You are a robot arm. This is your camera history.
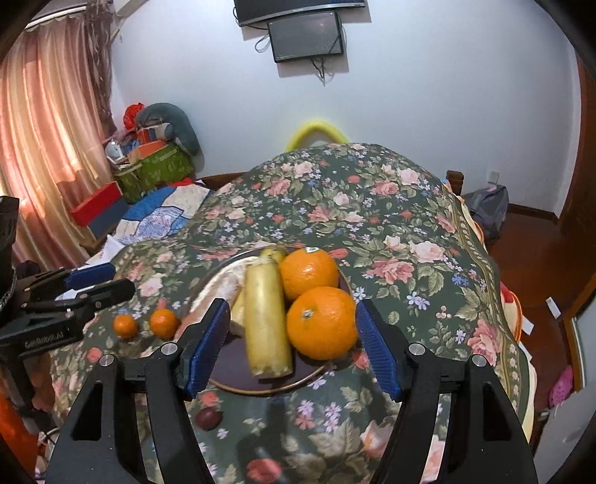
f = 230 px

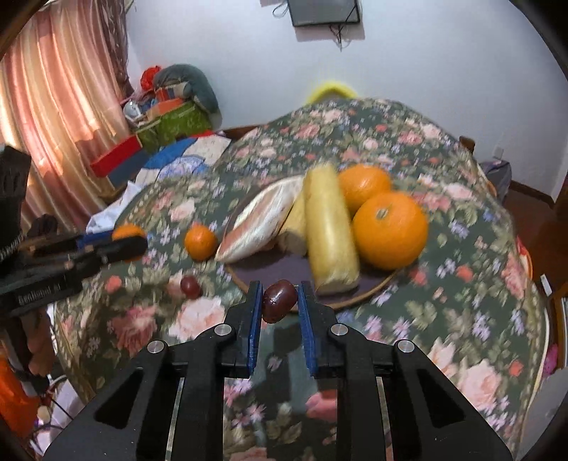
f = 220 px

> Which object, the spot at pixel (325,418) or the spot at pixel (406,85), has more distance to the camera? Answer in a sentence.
Given the spot at pixel (325,418) and the spot at pixel (406,85), the farther one from the lens is the spot at pixel (406,85).
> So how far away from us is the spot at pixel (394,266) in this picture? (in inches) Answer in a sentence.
From where the picture was taken, the spot at pixel (394,266) is about 5.9 in away.
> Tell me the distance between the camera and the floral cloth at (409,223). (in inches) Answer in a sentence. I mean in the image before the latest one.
The depth of the floral cloth at (409,223) is 14.6 in.
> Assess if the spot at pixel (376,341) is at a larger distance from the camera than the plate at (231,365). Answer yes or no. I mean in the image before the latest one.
No.
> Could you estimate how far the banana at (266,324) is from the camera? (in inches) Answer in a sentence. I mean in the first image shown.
The depth of the banana at (266,324) is 7.3 in.
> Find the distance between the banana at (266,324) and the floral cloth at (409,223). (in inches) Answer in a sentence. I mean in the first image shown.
The segment joining the banana at (266,324) and the floral cloth at (409,223) has a length of 12.5 in.
